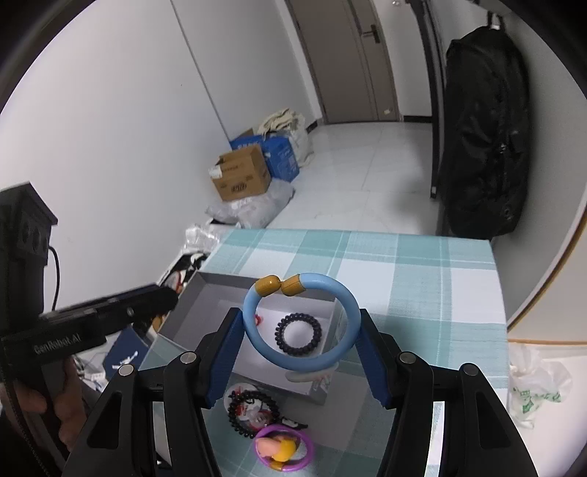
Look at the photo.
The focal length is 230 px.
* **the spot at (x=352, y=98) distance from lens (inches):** 75.0
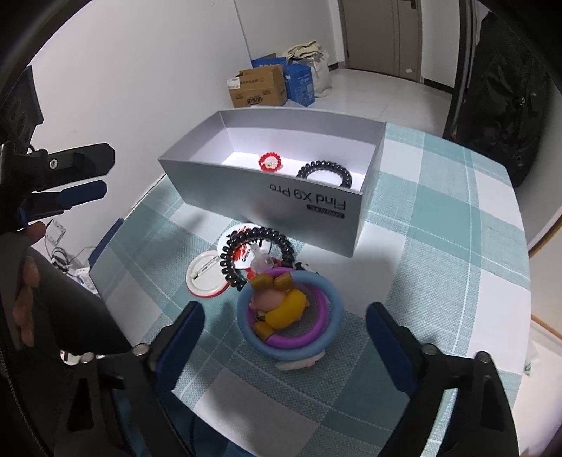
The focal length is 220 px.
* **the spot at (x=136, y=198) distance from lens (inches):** 32.6
